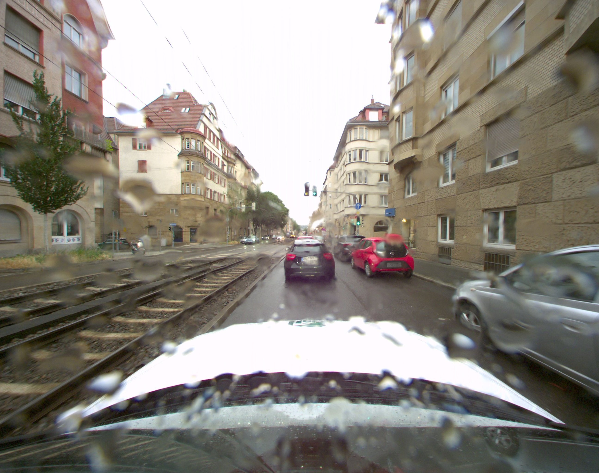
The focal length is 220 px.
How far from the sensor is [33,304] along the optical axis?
5335mm

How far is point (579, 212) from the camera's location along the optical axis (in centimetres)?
552

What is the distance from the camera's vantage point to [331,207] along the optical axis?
56028mm

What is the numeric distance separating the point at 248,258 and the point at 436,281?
458 inches

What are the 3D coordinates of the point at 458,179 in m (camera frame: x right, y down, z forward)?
(6.81, -2.43, 9.83)

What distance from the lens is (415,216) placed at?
1371 cm

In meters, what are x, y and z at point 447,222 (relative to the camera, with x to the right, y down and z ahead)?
(6.97, -0.62, 10.84)

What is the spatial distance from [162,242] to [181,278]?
98.5 ft

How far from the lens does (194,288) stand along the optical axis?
7.03m

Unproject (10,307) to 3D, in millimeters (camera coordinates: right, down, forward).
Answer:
(-6635, 1629, 5080)

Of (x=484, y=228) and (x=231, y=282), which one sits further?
(x=484, y=228)

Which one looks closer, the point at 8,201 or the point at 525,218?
the point at 525,218

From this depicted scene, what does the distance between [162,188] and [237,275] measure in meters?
31.1

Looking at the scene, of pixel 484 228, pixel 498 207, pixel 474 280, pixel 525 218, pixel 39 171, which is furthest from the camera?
pixel 39 171

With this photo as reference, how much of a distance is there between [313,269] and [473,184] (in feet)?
24.3

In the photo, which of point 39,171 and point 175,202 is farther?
point 175,202

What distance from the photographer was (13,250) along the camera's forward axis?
12701 mm

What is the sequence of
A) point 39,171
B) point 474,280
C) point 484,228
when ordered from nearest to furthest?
point 474,280 → point 484,228 → point 39,171

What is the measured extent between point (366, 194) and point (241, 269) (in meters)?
26.3

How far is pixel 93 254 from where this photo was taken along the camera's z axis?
12.6m

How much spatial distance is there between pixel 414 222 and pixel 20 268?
20.3m

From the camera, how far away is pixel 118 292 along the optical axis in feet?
20.6

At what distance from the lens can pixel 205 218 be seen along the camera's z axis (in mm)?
36325
